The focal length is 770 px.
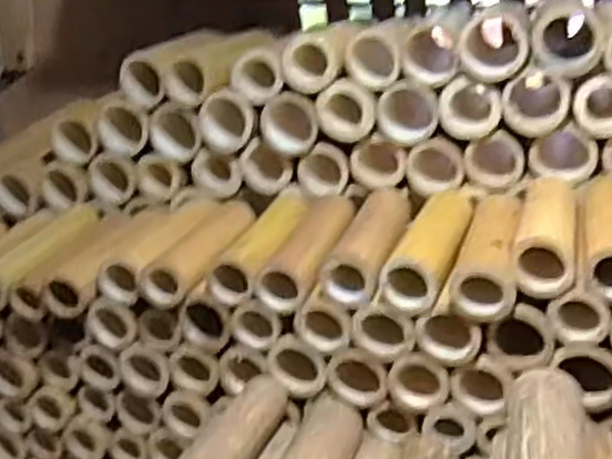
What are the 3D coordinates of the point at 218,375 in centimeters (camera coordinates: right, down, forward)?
(-8.6, 14.2, 77.2)

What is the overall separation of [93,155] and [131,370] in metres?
0.280

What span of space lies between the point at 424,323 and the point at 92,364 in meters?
0.364

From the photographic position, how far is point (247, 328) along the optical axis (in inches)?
29.39

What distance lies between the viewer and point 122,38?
1223 millimetres

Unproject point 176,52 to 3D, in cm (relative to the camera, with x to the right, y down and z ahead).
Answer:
(-14.6, -20.0, 85.8)

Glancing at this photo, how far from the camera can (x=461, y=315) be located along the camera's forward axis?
661mm

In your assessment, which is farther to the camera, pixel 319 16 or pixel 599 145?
pixel 319 16

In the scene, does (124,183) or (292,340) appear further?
(124,183)

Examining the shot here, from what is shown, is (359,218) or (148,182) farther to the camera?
(148,182)

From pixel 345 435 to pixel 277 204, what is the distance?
276mm

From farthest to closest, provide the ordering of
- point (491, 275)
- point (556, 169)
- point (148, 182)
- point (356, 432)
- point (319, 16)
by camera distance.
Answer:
point (319, 16), point (148, 182), point (556, 169), point (356, 432), point (491, 275)

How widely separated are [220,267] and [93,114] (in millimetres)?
303

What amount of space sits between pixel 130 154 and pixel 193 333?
26.7 centimetres

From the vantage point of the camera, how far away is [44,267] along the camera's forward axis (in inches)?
32.21

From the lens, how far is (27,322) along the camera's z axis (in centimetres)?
82.0

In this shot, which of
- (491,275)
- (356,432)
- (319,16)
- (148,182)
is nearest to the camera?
(491,275)

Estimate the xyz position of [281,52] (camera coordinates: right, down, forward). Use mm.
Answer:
(-27, -190, 815)

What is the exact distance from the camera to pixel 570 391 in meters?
0.636

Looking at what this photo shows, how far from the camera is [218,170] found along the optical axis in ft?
2.951

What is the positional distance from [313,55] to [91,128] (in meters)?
0.296

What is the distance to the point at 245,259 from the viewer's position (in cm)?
73.3

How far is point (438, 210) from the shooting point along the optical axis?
80.1 cm
